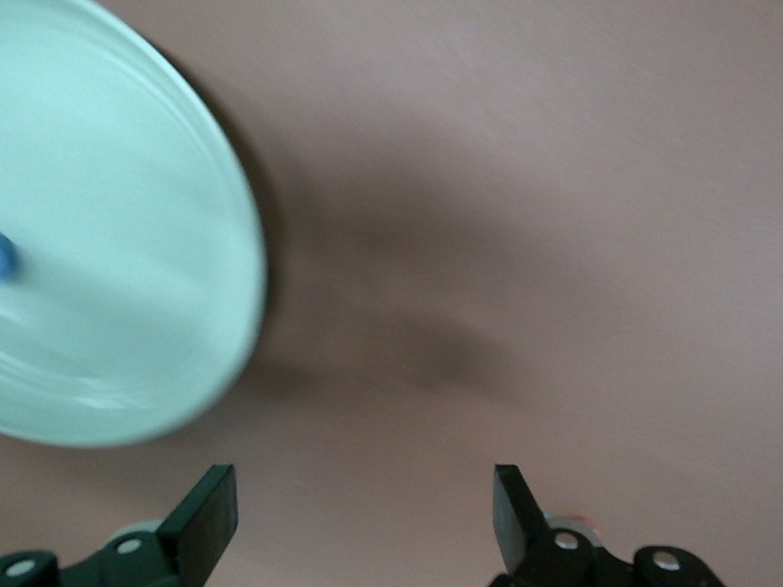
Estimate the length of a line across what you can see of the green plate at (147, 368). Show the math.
Physical size: about 18.1 cm
Opposite edges: (133, 31), (133, 442)
Size in the image = 442 - 31 = 411 px
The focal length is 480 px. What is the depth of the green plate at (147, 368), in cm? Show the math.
Depth = focal length * physical size / size in the image = 480 * 18.1 / 411 = 21.1 cm
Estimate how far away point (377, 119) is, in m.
0.20
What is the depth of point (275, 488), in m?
0.27
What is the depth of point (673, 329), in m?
0.23
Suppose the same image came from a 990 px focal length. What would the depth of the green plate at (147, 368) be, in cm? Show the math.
Depth = focal length * physical size / size in the image = 990 * 18.1 / 411 = 43.6 cm
